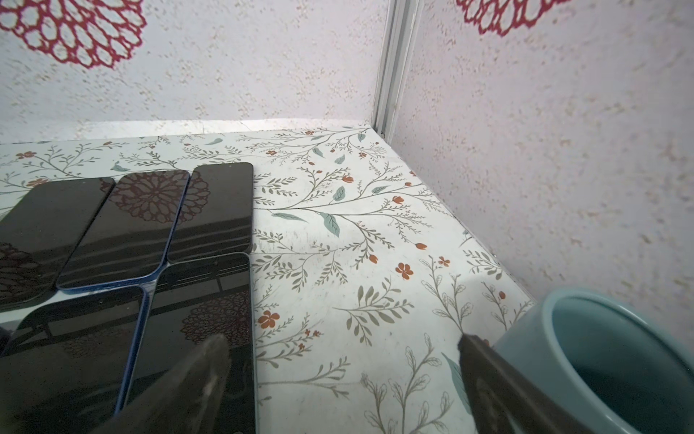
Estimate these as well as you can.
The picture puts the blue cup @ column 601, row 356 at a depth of 15 centimeters.
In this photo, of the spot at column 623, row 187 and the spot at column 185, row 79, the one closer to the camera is the spot at column 623, row 187.
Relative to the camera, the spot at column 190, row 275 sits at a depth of 21 centimeters.
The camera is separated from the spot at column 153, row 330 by 17 centimeters.
